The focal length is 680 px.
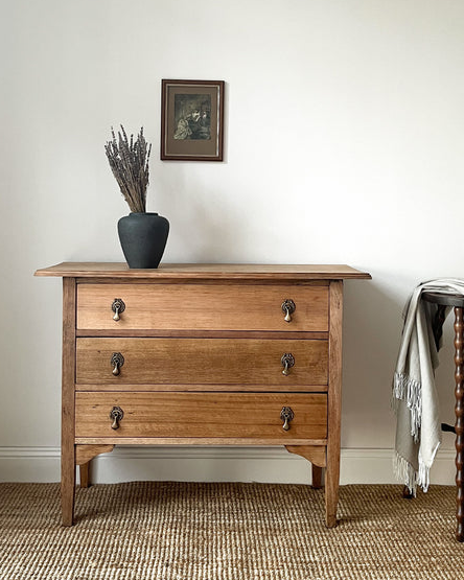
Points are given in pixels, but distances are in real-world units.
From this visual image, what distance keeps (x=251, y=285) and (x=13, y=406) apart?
1.21m

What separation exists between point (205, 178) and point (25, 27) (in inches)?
37.2

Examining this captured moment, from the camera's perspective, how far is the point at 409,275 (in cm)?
291

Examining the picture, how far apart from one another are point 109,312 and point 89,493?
836 mm

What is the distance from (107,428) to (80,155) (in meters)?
1.13

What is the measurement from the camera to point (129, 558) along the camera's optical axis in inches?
86.8

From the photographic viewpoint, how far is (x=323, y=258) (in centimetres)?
288

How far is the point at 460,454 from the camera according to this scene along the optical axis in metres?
2.43

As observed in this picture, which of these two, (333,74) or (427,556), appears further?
(333,74)

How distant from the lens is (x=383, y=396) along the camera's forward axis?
9.64ft

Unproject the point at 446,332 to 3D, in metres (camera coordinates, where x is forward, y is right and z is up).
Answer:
(2.92, 0.92, -0.18)

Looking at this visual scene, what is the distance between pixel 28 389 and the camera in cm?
287

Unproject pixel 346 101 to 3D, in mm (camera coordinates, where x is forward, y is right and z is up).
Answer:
(2829, 475, 781)

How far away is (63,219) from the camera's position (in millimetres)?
2819

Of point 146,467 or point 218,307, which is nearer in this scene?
point 218,307

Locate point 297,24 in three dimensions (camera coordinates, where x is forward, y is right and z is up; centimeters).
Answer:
(280, 27, 109)

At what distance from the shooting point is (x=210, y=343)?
7.89ft

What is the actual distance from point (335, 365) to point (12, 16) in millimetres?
1890

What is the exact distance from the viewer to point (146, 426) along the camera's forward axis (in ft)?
7.92

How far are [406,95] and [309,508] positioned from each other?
1716 mm

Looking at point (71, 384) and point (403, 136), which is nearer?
point (71, 384)
